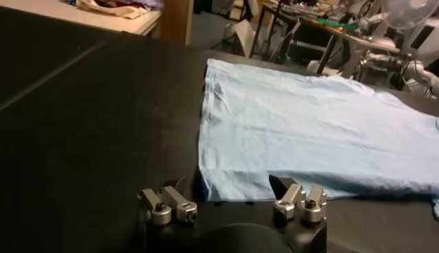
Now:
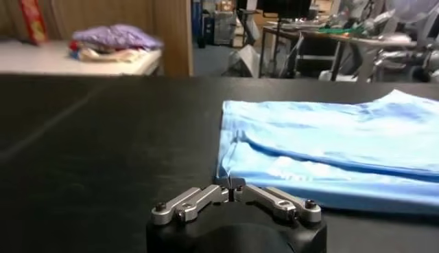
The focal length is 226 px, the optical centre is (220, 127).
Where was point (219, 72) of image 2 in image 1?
[213, 43]
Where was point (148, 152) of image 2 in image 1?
[151, 108]
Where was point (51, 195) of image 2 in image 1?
[72, 130]
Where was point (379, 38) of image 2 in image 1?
[369, 39]
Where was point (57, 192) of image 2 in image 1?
[76, 128]
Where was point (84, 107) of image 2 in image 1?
[88, 58]
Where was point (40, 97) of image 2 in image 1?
[42, 40]
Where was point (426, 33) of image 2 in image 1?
[411, 42]
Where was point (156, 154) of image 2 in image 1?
[158, 111]
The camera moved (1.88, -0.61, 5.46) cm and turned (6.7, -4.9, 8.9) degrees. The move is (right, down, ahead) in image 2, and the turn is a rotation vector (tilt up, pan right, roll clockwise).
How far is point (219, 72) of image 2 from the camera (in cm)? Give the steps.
Match in image 1: (213, 43)
Lens distortion: small
Without the rotation = (213, 43) rotated by (-6.7, 4.9, -8.9) degrees = (222, 72)
Disparity in x = 222 - 219 = 3 px, too small to triangulate
Depth: about 367.8 cm
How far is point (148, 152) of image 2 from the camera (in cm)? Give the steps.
Match in image 1: (151, 108)
Lens distortion: small
Without the rotation = (151, 108) rotated by (-6.7, 4.9, -8.9) degrees = (172, 144)
Disparity in x = 172 - 148 = 24 px
Pixels from centre = 172 - 220 = -48 px
Depth = (focal length * move right - pixels from centre * move ahead) / disparity = (226 * 1.88 - (-48) * 5.46) / 24 = (424.88 - (-262.08)) / 24 = 686.96 / 24 = 28.6 cm
